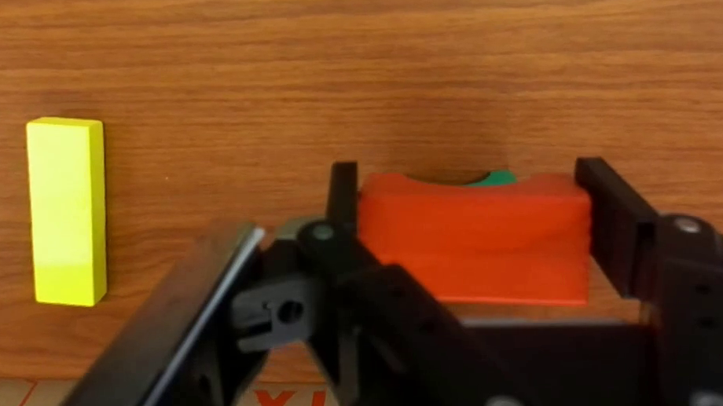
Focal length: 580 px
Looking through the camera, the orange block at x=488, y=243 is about 155 millimeters away.
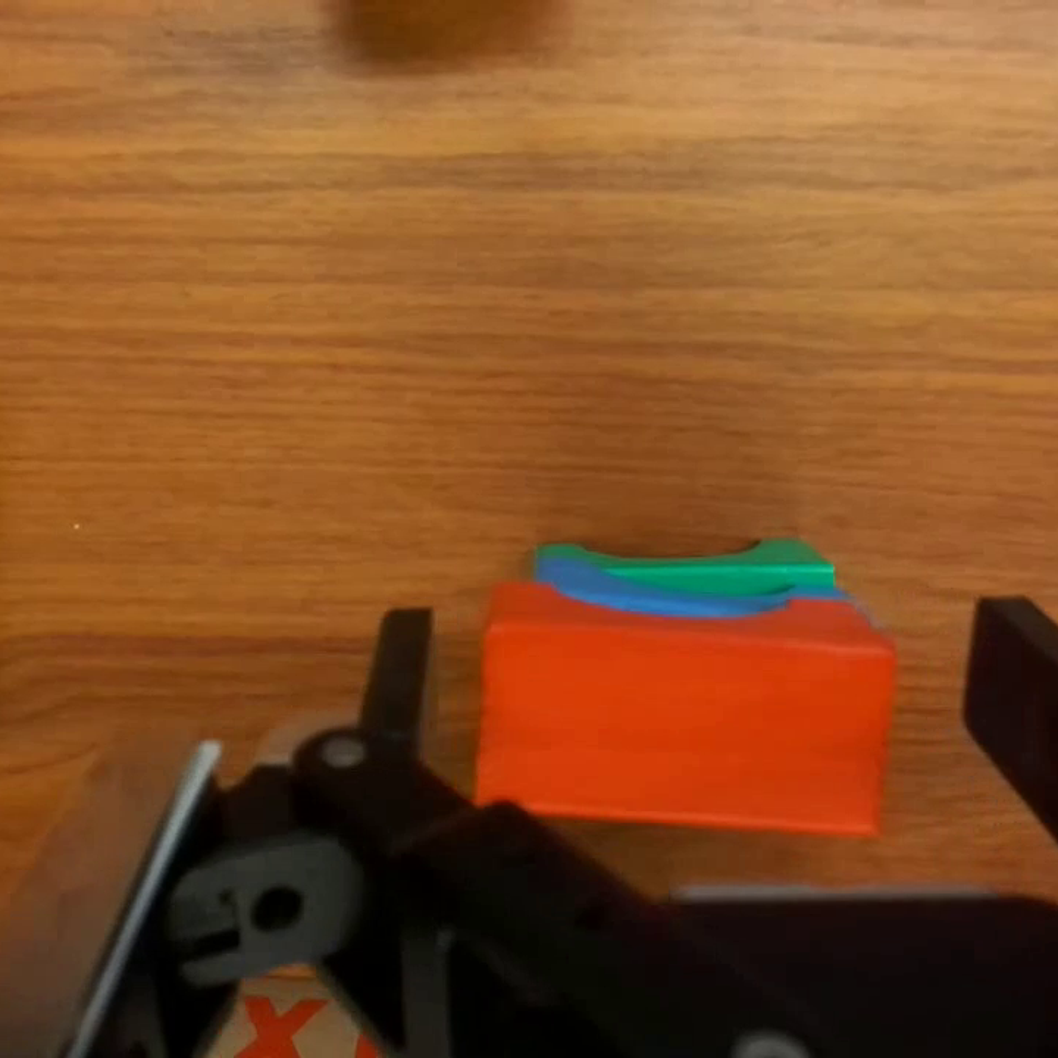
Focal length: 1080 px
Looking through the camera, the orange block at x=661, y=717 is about 174 millimeters away.
